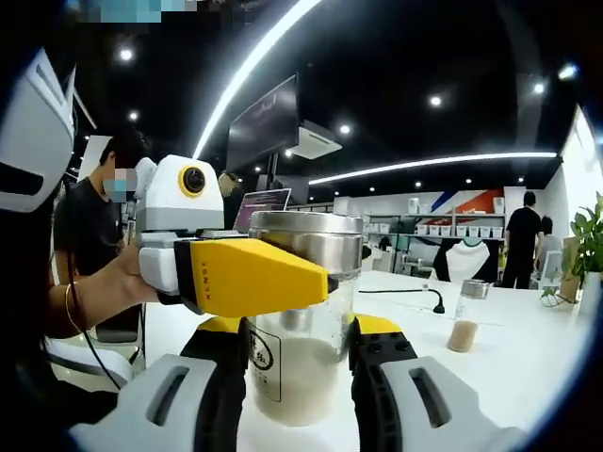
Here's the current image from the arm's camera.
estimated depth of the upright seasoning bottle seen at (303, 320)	0.075m
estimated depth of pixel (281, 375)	0.076m
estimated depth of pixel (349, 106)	2.557m
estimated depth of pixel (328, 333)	0.078m
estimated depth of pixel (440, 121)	2.262m
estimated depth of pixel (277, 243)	0.074m
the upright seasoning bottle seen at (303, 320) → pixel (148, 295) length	0.142m
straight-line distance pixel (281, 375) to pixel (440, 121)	3.608m
